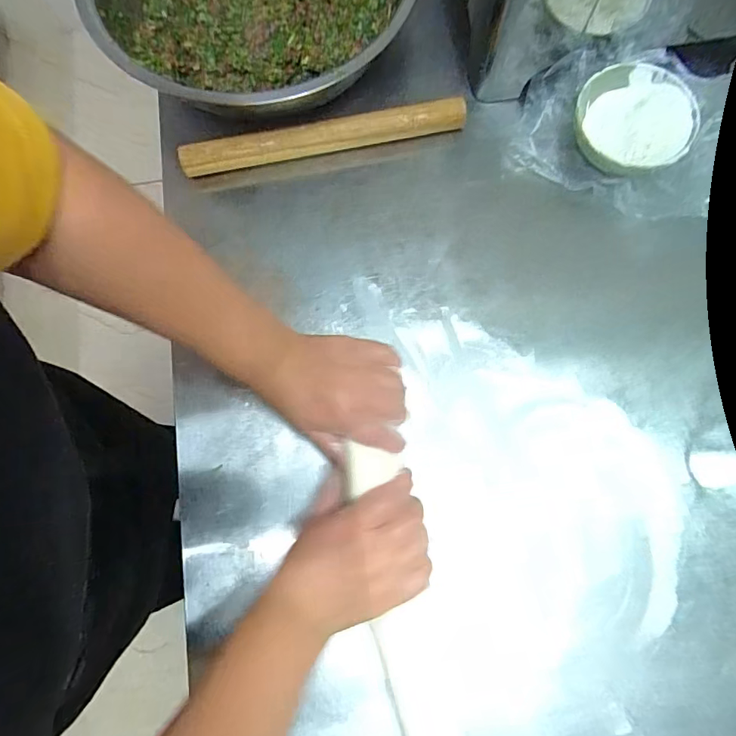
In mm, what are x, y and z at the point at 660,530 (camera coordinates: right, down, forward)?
(261, 145, 415)

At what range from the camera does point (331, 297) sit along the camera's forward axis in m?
0.47

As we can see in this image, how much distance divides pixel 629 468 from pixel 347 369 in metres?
0.28

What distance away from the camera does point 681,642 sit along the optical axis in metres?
0.39

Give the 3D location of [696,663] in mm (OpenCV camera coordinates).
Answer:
(274, 246, 388)

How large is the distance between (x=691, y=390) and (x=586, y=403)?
9.9cm

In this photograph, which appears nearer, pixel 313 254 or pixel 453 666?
pixel 453 666

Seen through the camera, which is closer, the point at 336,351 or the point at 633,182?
the point at 336,351

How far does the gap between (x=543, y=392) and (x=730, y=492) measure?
0.603ft

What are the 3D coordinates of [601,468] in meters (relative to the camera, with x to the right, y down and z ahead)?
(0.218, 0.093, 0.434)

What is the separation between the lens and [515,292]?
0.47m

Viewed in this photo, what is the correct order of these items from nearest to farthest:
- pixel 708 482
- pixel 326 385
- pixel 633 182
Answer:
pixel 326 385, pixel 708 482, pixel 633 182

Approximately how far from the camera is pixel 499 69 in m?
0.50

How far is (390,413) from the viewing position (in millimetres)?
379

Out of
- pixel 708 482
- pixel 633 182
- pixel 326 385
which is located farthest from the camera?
pixel 633 182

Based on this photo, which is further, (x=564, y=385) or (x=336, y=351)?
(x=564, y=385)

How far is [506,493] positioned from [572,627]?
120 mm

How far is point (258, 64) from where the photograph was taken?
45.9 cm

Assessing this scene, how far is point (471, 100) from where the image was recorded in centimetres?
51.9

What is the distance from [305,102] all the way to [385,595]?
0.48 m

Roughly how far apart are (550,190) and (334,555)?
0.42 meters

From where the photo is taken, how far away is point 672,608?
397 mm

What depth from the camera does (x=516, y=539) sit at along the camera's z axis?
17.01 inches
